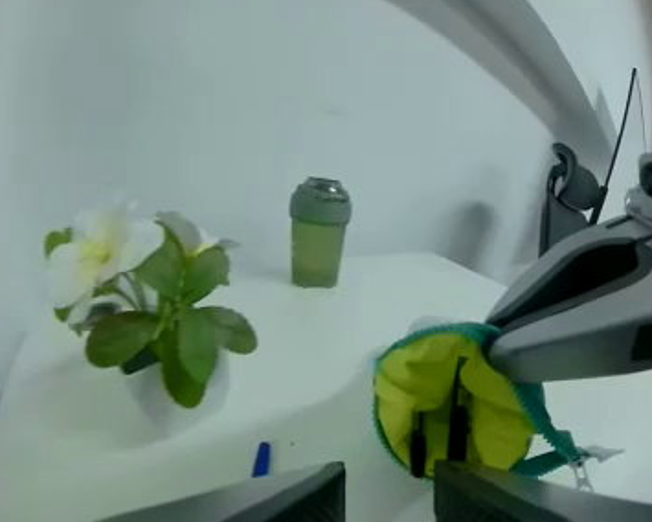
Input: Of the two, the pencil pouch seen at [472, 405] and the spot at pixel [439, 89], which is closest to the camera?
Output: The pencil pouch seen at [472, 405].
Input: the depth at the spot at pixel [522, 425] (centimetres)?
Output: About 10.4 cm.
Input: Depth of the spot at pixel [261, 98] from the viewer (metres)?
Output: About 0.489 m.
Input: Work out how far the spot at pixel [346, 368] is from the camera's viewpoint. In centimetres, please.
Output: About 24.5 cm.
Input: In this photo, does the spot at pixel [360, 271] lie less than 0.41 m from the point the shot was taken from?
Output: No.
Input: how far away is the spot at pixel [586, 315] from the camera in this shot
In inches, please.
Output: About 2.9 in.
